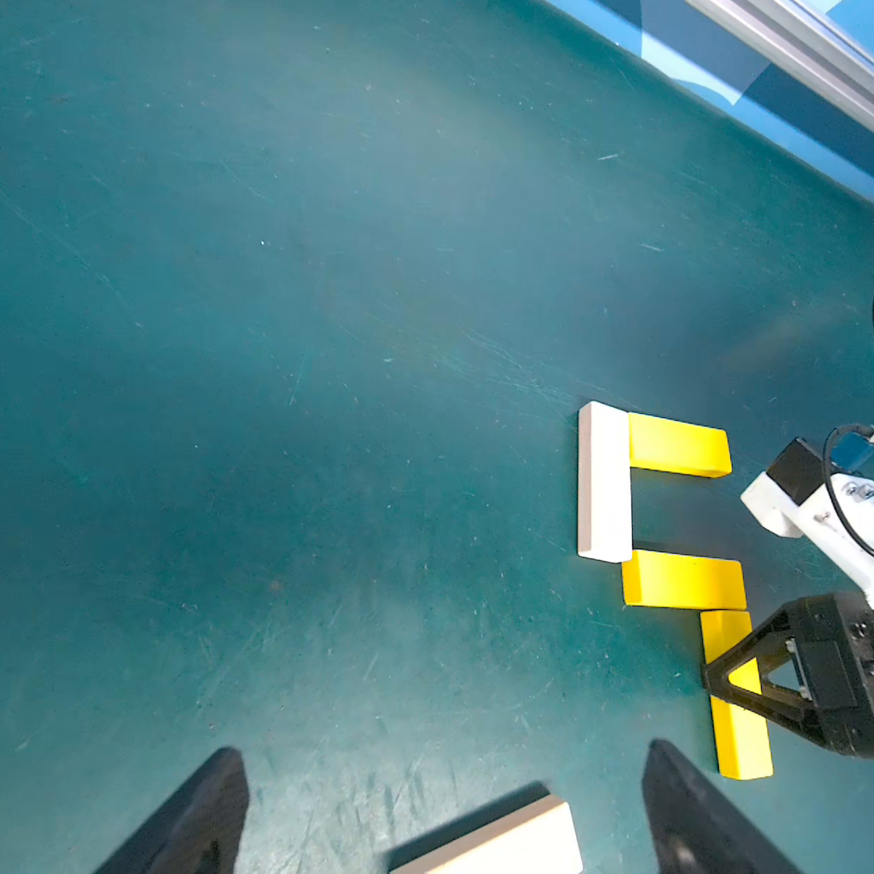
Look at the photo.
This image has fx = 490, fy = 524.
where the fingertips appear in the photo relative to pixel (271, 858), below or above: Above
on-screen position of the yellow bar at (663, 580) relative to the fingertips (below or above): Above
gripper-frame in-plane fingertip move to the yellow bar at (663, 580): 12 centimeters right, 10 centimeters down
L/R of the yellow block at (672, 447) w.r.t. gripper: Right
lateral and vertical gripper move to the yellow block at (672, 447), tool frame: 14 centimeters right, 5 centimeters down
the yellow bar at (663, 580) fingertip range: 22 centimeters
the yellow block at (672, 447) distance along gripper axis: 21 centimeters
